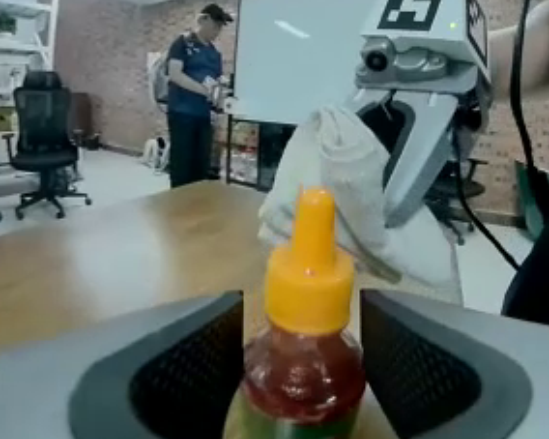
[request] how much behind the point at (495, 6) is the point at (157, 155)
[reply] Approx. 2.0 m
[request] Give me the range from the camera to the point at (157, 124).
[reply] Approx. 4.1 m
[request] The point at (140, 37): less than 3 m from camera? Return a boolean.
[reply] False
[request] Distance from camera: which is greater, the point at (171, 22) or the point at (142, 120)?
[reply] The point at (142, 120)
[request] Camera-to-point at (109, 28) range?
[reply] Approx. 4.1 m
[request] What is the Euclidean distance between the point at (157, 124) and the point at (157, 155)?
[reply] Approx. 0.6 m
